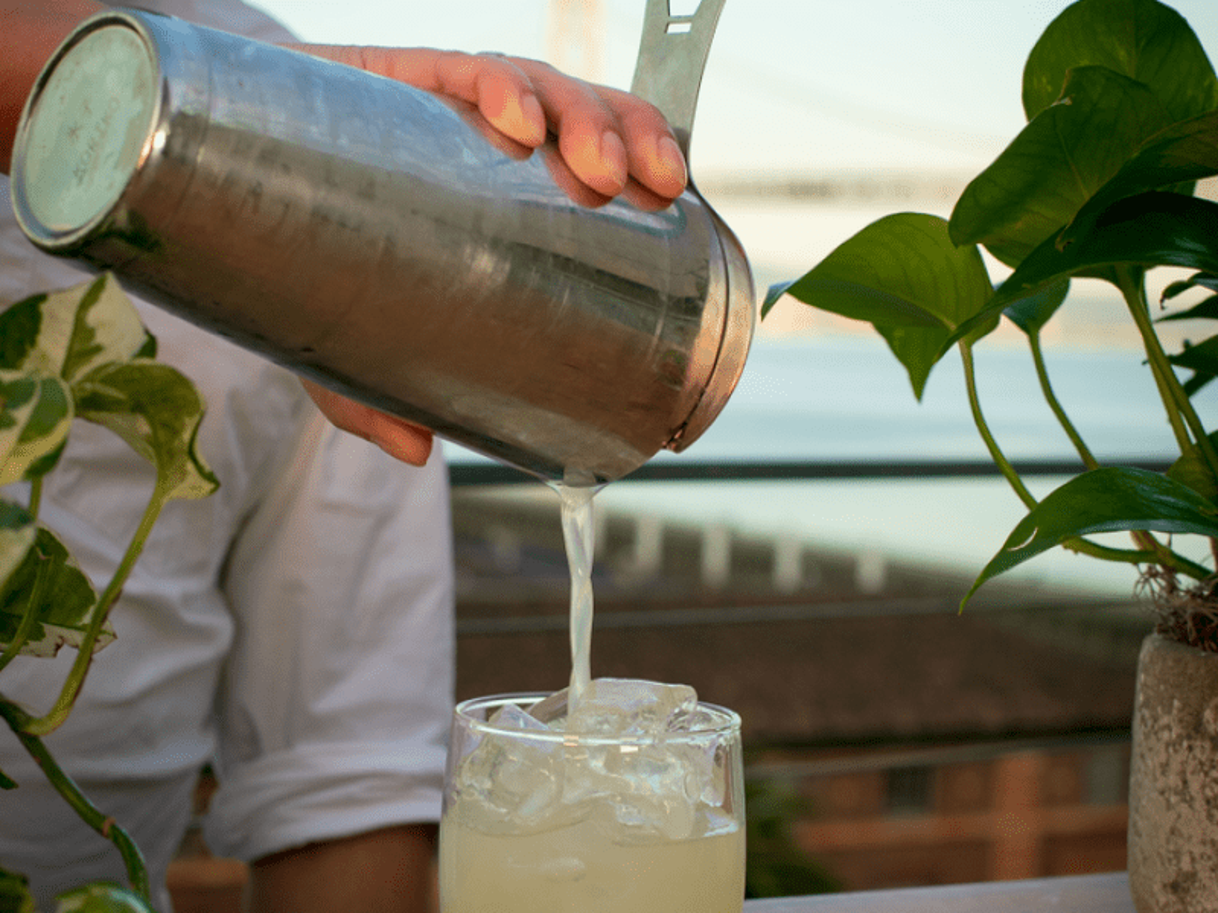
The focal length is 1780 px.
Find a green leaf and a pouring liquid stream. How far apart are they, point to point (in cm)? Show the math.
Green leaf: at (902, 286), depth ≈ 57.0 cm
Pouring liquid stream: at (580, 580), depth ≈ 51.8 cm
Gap in the image plane ≈ 13.6 cm
Depth gap = 57.0 - 51.8 = 5.2 cm
Total distance = sqrt(gap in the image plane^2 + depth gap^2) = sqrt(13.6^2 + 5.2^2) = 14.6 cm
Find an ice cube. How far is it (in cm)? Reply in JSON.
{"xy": [631, 708], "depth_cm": 50.9}
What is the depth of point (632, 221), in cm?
48.7
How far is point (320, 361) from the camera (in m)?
0.460
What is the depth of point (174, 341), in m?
0.747
